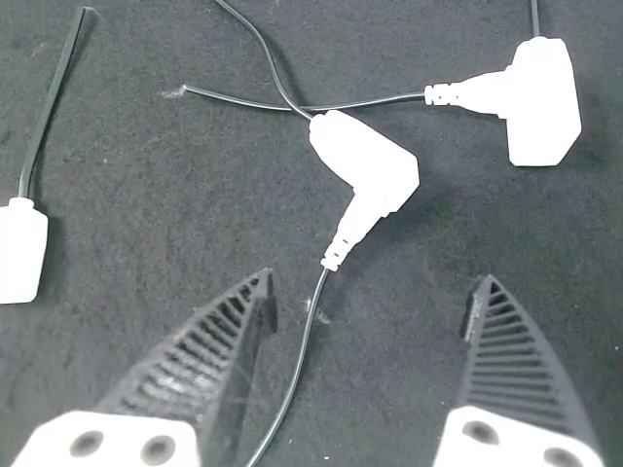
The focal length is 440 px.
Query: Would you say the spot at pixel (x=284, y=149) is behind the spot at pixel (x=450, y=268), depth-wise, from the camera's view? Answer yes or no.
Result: Yes
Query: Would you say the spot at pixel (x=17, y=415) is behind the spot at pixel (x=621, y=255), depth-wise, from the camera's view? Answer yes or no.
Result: Yes
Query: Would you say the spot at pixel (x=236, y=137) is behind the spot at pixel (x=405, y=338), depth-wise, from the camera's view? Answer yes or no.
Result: Yes
